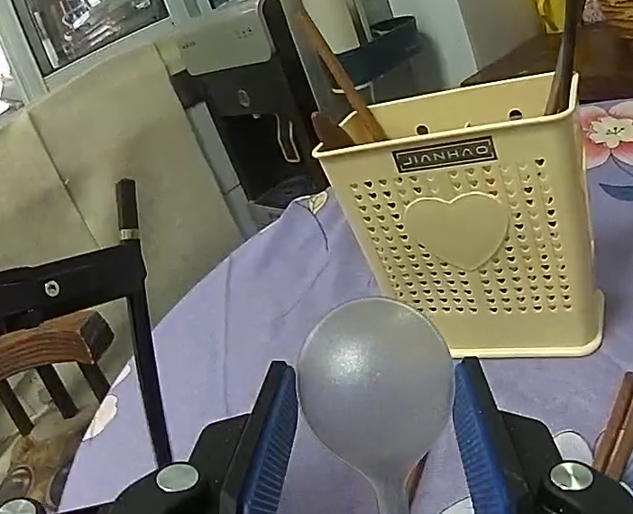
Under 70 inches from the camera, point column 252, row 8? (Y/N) Y
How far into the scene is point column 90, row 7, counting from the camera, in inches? approximately 41.8 inches
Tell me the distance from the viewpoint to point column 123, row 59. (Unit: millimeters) approximately 1033 millimeters
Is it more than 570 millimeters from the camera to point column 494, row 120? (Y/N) N
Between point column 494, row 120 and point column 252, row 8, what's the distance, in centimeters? approximately 64.6 centimeters
